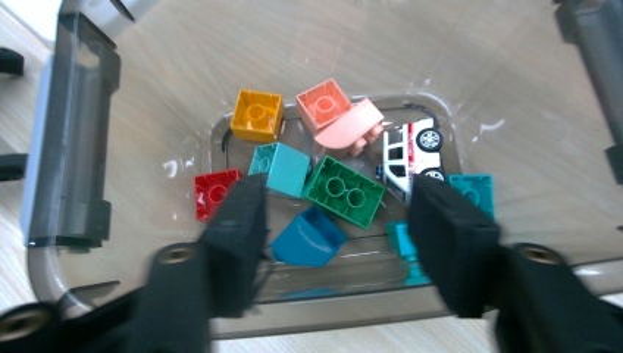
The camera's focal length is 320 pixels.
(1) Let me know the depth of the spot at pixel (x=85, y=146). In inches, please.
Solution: 5.2 in.
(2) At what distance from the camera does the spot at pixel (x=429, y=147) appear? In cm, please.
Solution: 20.4 cm.
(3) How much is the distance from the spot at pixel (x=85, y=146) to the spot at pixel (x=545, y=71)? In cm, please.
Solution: 22.6 cm.
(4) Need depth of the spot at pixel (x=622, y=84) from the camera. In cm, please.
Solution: 13.2 cm.
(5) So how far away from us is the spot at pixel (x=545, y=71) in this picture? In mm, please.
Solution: 168 mm.
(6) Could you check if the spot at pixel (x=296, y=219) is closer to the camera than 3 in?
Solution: Nope.
